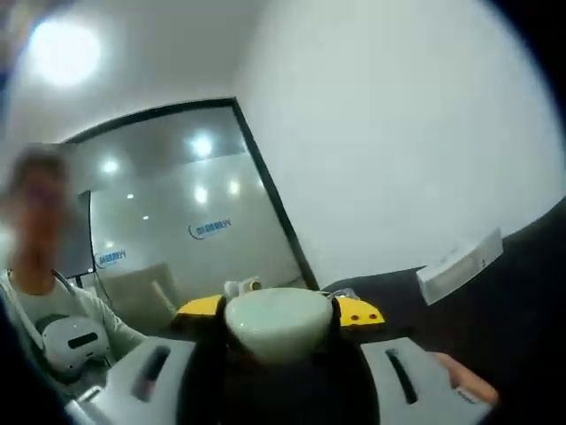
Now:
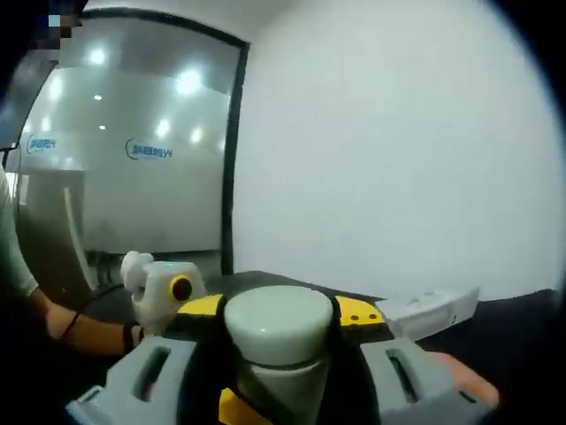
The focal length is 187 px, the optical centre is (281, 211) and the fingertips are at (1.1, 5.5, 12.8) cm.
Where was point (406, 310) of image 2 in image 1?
[435, 271]
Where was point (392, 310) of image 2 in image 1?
[426, 274]
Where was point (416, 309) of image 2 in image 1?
[443, 268]
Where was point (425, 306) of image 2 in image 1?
[450, 263]
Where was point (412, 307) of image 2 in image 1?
[441, 267]
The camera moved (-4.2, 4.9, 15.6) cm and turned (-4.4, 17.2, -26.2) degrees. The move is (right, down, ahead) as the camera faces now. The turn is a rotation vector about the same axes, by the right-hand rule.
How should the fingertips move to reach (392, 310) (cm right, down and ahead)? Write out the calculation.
Same point in image 1: (426, 274)
Lens distortion: too large to triangulate
Depth by eye: about 23.2 cm
Right of the camera: about 17.9 cm
Down from the camera: about 16.0 cm
Offset = (right, down, depth) - fingertips = (17.9, 16.0, 23.2) - (1.1, 5.5, 12.8) = (16.8, 10.5, 10.4) cm
If I closed now, would that point be between the fingertips? no
